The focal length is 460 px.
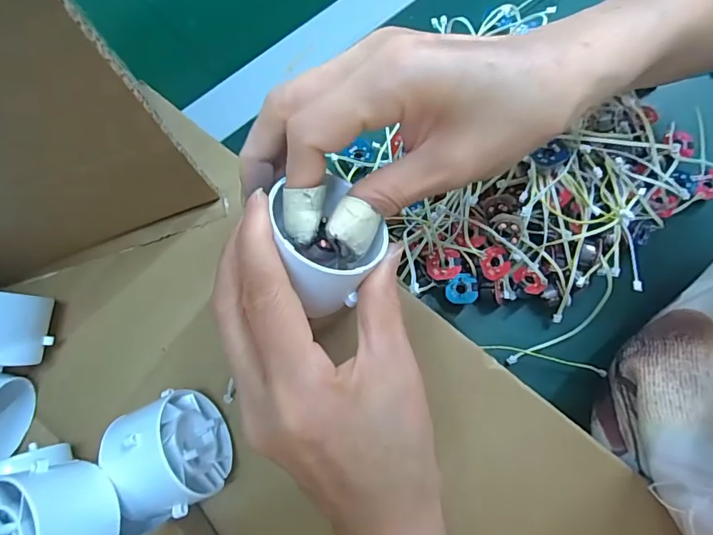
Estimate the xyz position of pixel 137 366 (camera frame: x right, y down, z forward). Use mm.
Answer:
(-120, 54, 241)

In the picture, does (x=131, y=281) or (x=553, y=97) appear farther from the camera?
(x=131, y=281)

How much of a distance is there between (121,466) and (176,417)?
1.13 inches

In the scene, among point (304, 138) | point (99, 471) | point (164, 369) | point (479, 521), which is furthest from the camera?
point (164, 369)

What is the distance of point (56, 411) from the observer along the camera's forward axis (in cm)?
24.1

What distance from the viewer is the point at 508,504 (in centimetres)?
21.1

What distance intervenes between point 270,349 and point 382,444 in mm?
50

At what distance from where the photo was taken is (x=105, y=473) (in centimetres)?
18.4

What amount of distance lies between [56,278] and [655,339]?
0.322 meters

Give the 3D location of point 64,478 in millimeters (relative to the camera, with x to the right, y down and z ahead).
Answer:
(-117, 85, 172)

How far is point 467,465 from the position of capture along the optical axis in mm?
213

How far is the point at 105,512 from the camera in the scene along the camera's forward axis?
0.570 ft

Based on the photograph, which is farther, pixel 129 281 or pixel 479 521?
pixel 129 281

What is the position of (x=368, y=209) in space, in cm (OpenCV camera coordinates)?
(0.4, -2.2, 17.5)

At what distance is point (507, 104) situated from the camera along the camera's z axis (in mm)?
165

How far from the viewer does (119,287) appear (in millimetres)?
249

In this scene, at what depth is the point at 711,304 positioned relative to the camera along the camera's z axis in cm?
22.7

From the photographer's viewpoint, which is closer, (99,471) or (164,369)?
(99,471)

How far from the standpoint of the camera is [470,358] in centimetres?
22.1

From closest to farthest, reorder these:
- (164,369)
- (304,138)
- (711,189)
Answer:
(304,138), (164,369), (711,189)

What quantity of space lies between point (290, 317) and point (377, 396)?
0.041m

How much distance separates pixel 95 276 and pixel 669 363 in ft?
0.973

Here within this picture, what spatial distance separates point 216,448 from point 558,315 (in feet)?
0.705
